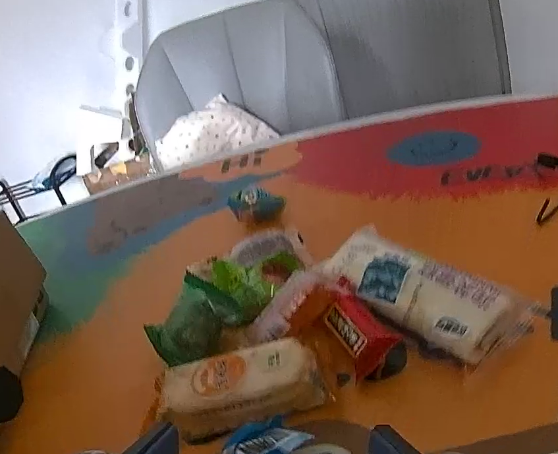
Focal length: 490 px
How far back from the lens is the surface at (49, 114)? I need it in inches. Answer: 84.0
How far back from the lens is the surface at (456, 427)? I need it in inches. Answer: 8.0
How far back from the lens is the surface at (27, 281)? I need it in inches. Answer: 14.9
